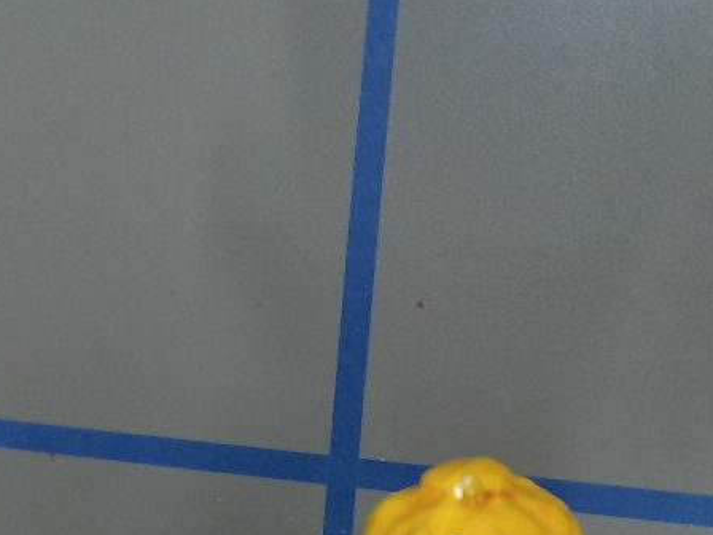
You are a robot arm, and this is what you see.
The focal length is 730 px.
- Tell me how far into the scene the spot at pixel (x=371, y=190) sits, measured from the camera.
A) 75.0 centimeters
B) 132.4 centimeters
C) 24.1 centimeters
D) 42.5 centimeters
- C
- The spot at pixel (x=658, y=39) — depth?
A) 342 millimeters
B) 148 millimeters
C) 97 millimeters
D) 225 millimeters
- D
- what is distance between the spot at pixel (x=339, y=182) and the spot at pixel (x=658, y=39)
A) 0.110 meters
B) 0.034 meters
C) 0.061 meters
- A
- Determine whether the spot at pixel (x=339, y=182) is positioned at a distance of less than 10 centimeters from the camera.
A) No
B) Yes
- A
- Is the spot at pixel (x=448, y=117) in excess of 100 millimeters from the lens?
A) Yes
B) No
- A
